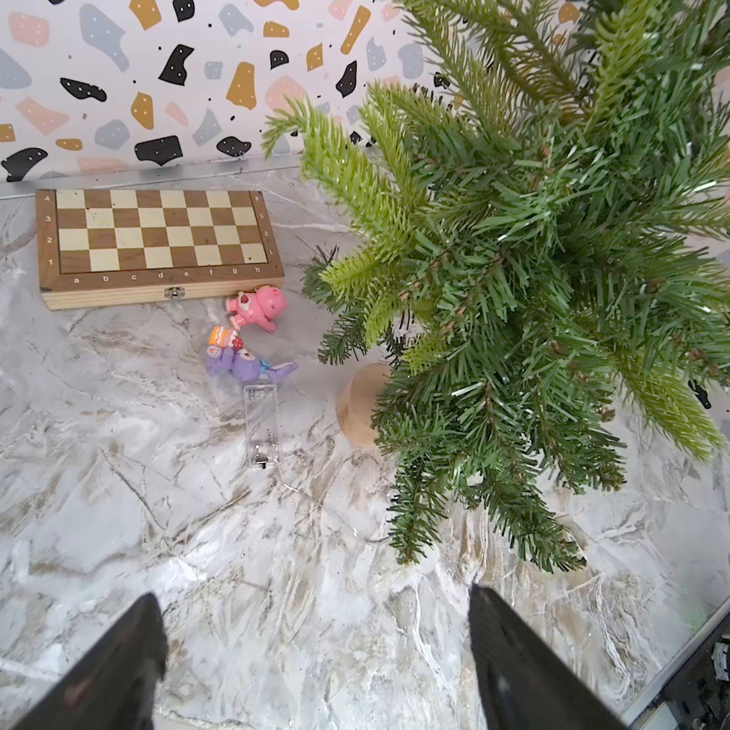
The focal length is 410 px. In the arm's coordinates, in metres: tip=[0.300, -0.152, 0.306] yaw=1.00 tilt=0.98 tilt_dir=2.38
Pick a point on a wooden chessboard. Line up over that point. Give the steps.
Wooden chessboard: pixel (154, 238)
Where the gripper would land: (228, 610)
Gap right in the image ≈ -0.112 m
Gap up in the image ≈ 0.326 m
Image right, in the arm's axes = (cos(yaw), sin(yaw)) = (cos(1.00), sin(1.00)) = (0.540, 0.841)
Image up, in the arm's axes = (-sin(yaw), cos(yaw)) = (-0.841, 0.540)
Move = gap right × image right + gap up × image up = -0.112 × (0.540, 0.841) + 0.326 × (-0.841, 0.540) = (-0.335, 0.082) m
Target = tip + move = (0.300, -0.152) + (-0.335, 0.082) = (-0.035, -0.070) m
Length of the move = √((-0.335)² + 0.082²) = 0.345 m
Already lined up (within 0.02 m)? 0.345 ≥ 0.02, so no
